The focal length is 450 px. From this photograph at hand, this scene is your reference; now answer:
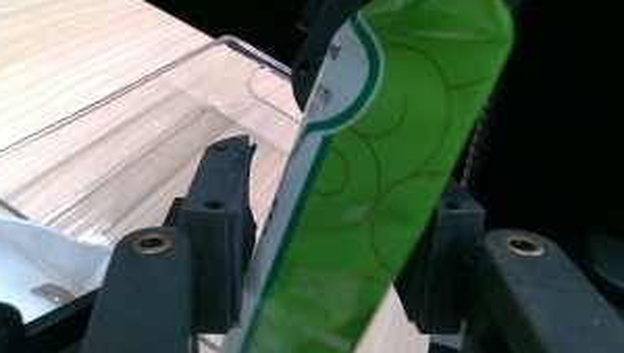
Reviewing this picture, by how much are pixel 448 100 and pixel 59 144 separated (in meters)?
0.332

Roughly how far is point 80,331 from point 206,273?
0.022m

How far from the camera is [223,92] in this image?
0.473 m

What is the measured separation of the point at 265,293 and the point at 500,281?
0.132 ft

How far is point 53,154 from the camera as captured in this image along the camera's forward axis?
324 millimetres

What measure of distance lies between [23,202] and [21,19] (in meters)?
0.241

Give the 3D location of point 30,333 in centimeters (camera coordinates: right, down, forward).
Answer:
(-4.1, 2.3, 6.3)

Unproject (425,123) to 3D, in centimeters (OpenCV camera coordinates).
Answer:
(2.1, -1.0, 8.4)

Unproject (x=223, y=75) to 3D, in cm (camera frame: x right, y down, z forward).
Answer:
(-9.9, -11.2, 49.6)

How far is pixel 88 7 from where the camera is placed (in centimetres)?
48.9

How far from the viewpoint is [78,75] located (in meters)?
0.399

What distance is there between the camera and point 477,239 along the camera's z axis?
0.085m

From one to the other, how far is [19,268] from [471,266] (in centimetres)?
18.1

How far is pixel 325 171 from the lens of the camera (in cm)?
8.6

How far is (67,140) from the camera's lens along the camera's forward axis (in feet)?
1.115

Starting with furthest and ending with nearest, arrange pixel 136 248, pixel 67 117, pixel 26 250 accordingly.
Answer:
pixel 67 117, pixel 26 250, pixel 136 248

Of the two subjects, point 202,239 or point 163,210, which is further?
point 163,210

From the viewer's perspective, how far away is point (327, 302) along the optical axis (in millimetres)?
98

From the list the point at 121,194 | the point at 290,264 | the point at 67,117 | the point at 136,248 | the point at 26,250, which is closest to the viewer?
the point at 136,248

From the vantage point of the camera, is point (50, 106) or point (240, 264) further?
point (50, 106)

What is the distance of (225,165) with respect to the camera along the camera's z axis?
0.329 ft

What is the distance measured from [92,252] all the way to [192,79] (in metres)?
0.330

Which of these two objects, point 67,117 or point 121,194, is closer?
point 121,194
